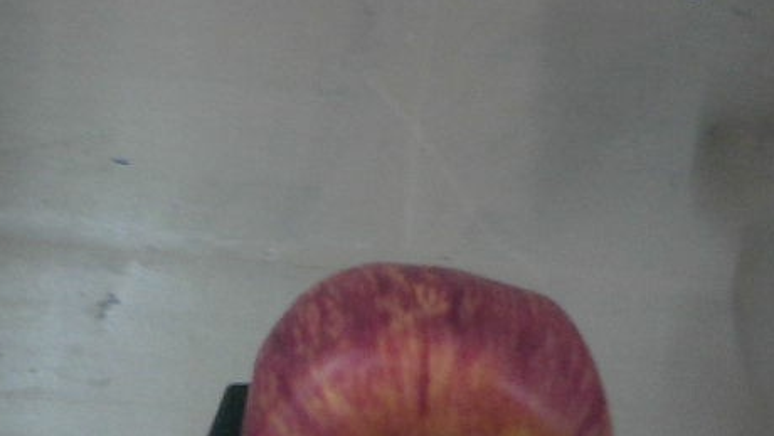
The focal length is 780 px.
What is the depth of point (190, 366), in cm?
32.7
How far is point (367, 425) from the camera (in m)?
0.11
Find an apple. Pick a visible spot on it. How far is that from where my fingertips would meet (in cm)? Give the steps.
Where the fingertips would meet: at (384, 427), depth ≈ 16.0 cm
Apple: at (426, 408), depth ≈ 10.8 cm
Ahead = object depth - fingertip depth = 10.8 - 16.0 = -5.2 cm
Right of the fingertips ≈ 0.2 cm
Down from the fingertips ≈ -2.1 cm
Total distance = √(ahead² + right² + down²) = √((-5.2)² + 0.2² + (-2.1)²) = 5.6 cm
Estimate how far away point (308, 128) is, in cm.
31.6
